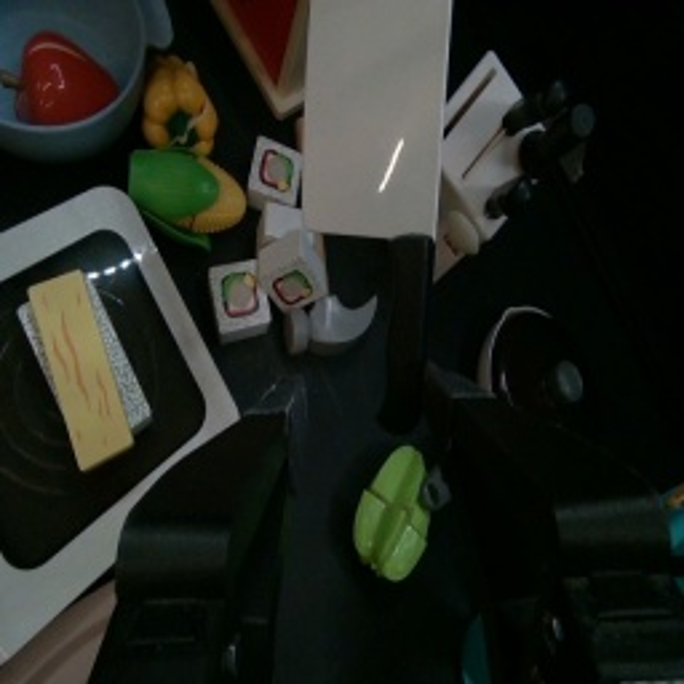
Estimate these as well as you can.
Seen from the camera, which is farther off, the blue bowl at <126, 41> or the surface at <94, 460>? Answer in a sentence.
Of the blue bowl at <126, 41> and the surface at <94, 460>, the camera is farther from the blue bowl at <126, 41>.
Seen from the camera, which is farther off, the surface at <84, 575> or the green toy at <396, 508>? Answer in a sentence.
Of the surface at <84, 575> and the green toy at <396, 508>, the camera is farther from the green toy at <396, 508>.
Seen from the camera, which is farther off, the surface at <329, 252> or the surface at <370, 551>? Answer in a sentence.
Of the surface at <329, 252> and the surface at <370, 551>, the camera is farther from the surface at <329, 252>.
